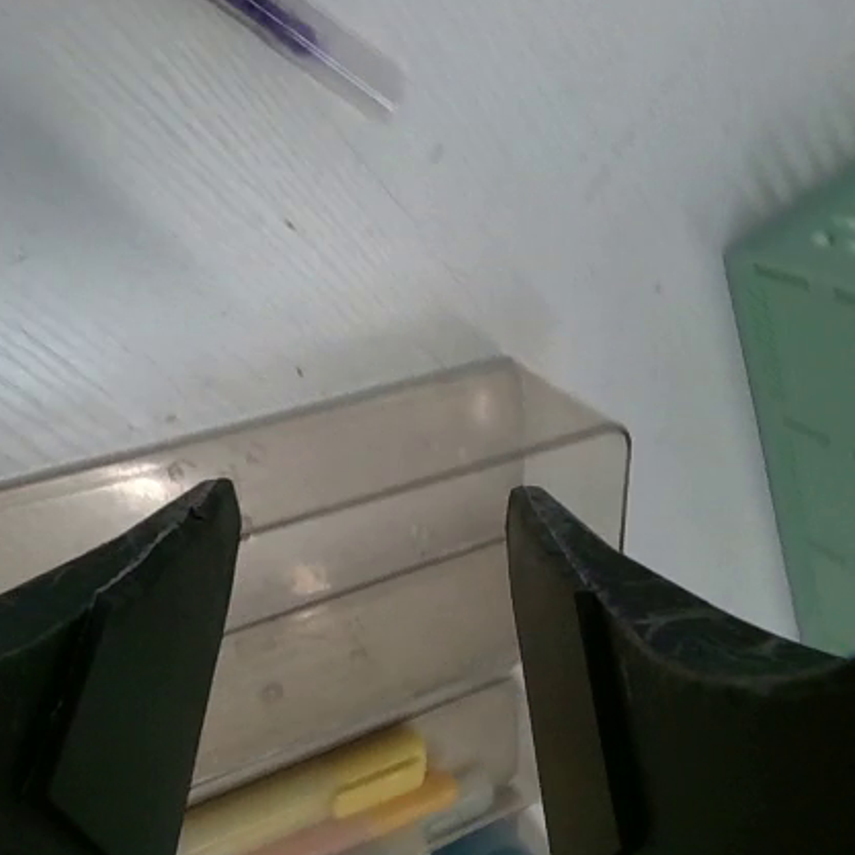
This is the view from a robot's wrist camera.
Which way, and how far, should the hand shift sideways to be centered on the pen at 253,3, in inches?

The lateral move that lines the hand up with the pen at 253,3 is 1.3 inches left.

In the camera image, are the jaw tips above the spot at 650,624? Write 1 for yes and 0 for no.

1.

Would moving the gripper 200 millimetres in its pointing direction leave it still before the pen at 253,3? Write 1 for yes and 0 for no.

0

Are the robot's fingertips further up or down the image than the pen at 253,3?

The robot's fingertips are further down in the image.

